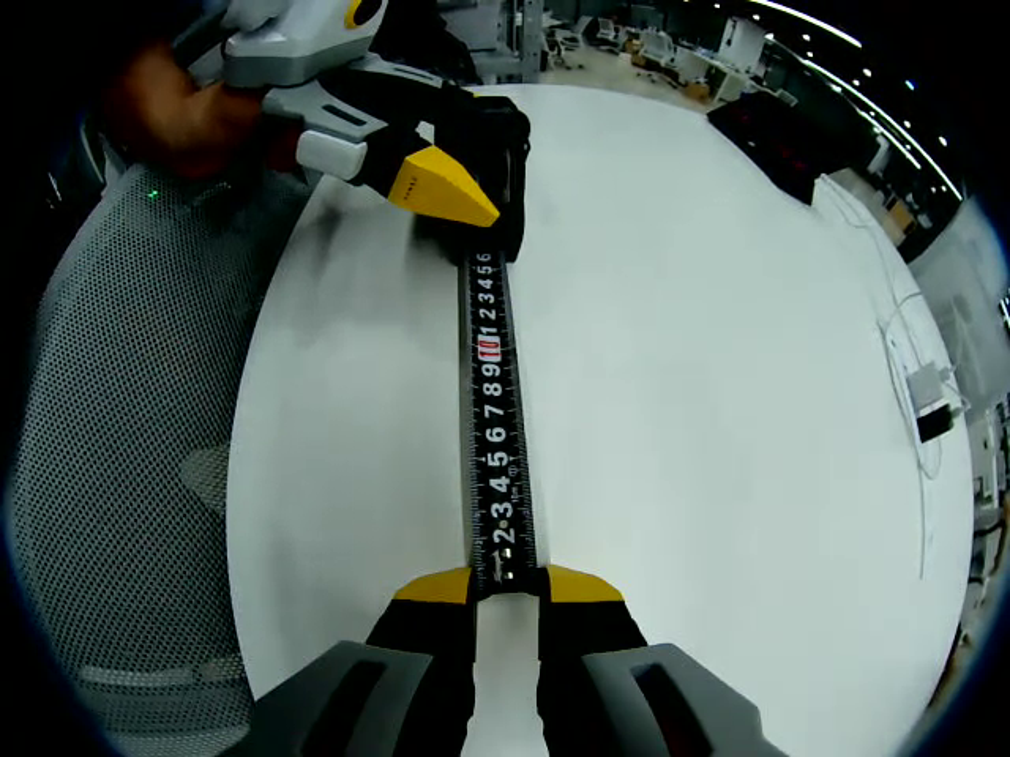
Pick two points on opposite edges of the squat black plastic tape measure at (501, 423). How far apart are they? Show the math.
Real size ≈ 2.3 cm
Edge pixels: (464, 426), (523, 422)
Size in the image = √((523 - 464)² + (426 - 422)²) = 59 px
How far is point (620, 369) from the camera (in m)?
0.16
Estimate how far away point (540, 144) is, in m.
0.23
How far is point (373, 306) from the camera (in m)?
0.17
